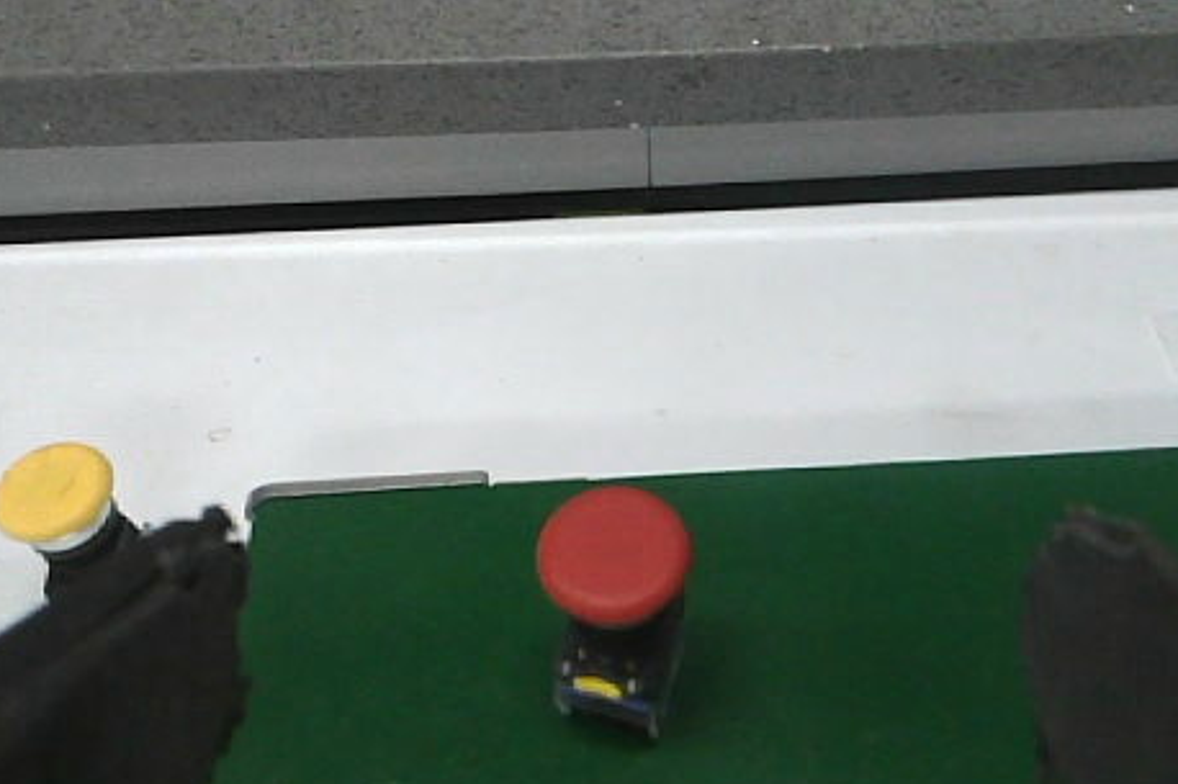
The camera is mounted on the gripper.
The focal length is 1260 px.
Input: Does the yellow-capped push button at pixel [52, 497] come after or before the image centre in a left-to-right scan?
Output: before
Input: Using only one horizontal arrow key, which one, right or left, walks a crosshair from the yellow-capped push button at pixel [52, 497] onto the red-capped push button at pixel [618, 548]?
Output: right
